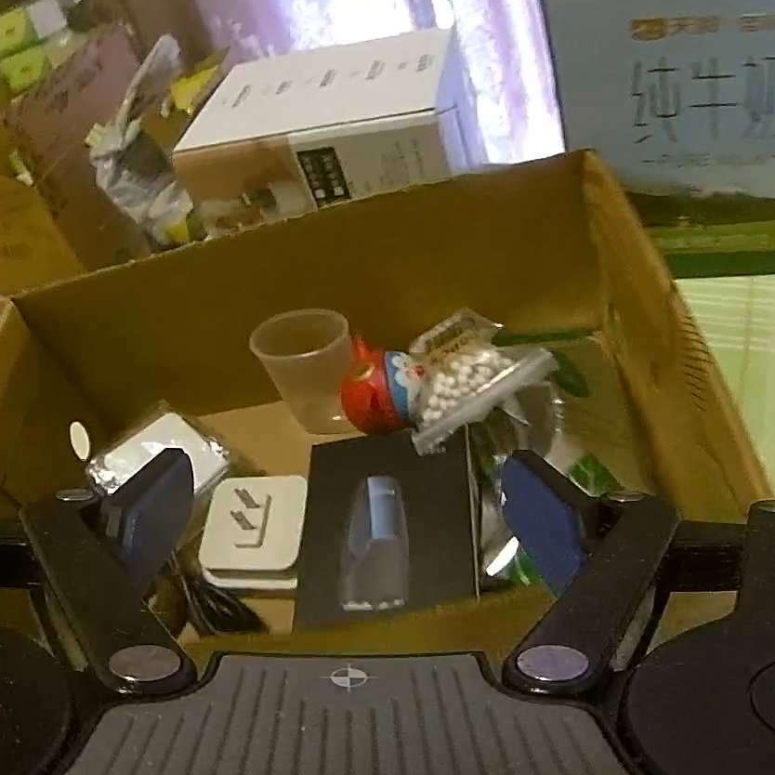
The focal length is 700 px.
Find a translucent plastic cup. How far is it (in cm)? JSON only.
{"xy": [305, 351], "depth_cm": 38.0}
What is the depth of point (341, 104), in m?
0.411
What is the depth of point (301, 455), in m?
0.388
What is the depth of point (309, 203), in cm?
43.7
